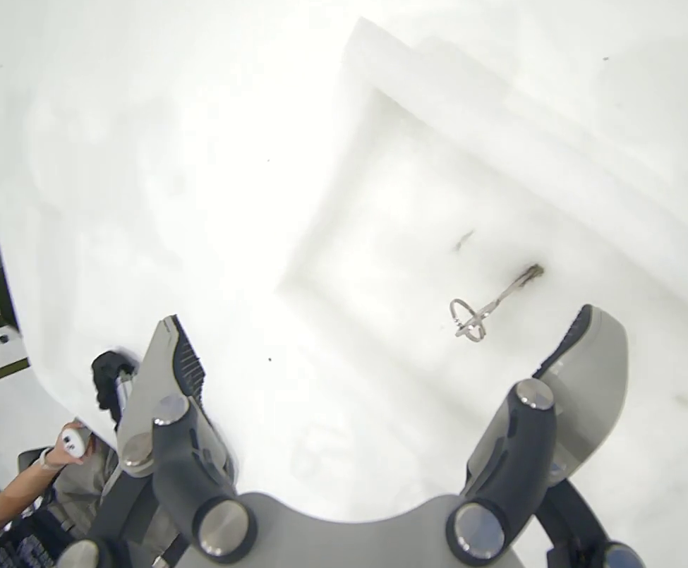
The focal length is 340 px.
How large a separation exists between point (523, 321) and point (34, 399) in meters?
3.607

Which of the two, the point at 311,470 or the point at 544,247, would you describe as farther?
the point at 311,470

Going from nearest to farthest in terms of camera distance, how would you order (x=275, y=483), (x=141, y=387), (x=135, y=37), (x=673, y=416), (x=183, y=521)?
(x=183, y=521) → (x=141, y=387) → (x=673, y=416) → (x=135, y=37) → (x=275, y=483)

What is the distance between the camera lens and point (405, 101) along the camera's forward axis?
183 mm

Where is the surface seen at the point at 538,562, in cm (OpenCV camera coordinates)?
(13.6, 19.6, 21.0)

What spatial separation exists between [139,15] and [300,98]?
0.542 feet

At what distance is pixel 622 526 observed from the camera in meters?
0.179

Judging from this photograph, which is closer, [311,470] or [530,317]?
[530,317]

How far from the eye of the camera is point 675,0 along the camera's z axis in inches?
4.67

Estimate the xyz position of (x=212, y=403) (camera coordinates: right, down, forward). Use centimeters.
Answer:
(-14.0, 12.5, 35.3)

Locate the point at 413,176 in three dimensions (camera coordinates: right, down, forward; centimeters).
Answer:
(3.7, -6.0, 19.0)

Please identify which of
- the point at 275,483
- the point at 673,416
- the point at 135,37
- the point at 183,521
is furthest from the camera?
the point at 275,483

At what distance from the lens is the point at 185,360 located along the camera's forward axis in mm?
107

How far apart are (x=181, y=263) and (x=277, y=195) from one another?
0.430 feet

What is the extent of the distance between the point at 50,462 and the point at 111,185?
0.842 metres

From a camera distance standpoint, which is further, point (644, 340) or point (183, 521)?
point (644, 340)

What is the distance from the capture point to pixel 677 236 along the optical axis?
133 mm

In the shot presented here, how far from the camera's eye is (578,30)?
5.45 inches

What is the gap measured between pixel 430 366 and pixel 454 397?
2.5 centimetres

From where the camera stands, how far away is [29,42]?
0.342 metres

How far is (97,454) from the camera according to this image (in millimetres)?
795

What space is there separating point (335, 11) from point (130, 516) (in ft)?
0.787

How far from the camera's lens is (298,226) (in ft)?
0.787
